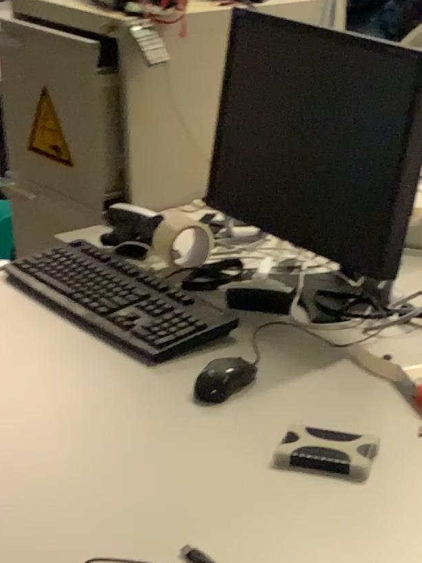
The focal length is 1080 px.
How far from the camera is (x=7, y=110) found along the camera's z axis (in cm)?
230

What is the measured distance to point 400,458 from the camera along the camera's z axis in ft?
4.40

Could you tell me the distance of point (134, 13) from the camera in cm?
220

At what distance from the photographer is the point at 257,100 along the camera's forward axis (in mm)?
1829

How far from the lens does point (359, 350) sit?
5.35 feet

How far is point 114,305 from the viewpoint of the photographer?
1.75 metres

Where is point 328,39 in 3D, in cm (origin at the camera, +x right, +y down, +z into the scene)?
(18, -38, 170)

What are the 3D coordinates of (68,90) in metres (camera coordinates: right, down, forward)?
(-0.28, -0.37, 2.18)

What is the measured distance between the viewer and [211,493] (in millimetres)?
1276

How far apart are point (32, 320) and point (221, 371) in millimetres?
350

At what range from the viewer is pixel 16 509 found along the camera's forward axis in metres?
1.24

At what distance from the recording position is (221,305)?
1.77 metres

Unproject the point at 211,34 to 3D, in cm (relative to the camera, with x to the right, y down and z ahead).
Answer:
(0, -48, 215)
